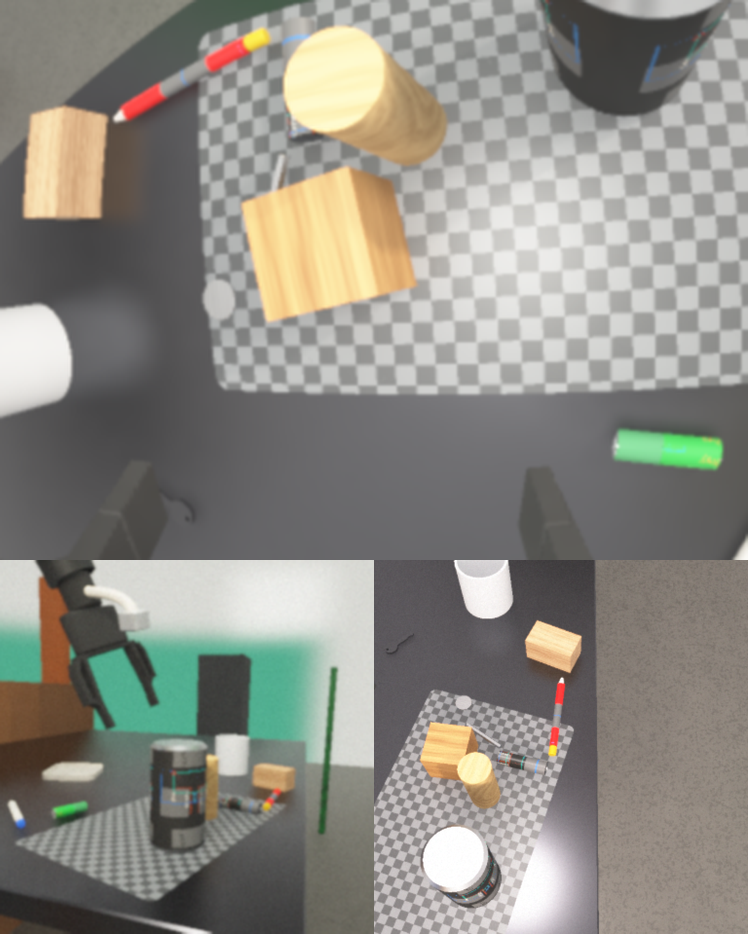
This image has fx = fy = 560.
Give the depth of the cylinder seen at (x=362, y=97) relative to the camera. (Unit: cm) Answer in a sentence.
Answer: The camera is separated from the cylinder seen at (x=362, y=97) by 18.0 cm.
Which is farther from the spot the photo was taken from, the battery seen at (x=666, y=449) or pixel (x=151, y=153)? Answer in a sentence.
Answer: Of the battery seen at (x=666, y=449) and pixel (x=151, y=153), the one with the larger depth is pixel (x=151, y=153).
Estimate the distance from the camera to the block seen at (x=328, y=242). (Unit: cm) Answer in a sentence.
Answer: The depth of the block seen at (x=328, y=242) is 22.5 cm.
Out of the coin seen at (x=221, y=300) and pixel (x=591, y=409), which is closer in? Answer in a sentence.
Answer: The nearer to the camera, of the coin seen at (x=221, y=300) and pixel (x=591, y=409), is pixel (x=591, y=409).
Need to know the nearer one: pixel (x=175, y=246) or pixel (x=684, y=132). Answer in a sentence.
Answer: Weighing pixel (x=175, y=246) against pixel (x=684, y=132) for camera distance, the nearer is pixel (x=684, y=132).
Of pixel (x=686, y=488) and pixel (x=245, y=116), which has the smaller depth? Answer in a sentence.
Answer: Of the two, pixel (x=686, y=488) and pixel (x=245, y=116), the one nearest the camera is pixel (x=686, y=488).
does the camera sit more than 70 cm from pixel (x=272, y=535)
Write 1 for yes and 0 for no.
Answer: 0
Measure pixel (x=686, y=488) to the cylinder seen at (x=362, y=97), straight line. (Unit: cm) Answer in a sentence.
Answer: The actual distance between pixel (x=686, y=488) and the cylinder seen at (x=362, y=97) is close to 22.6 cm.
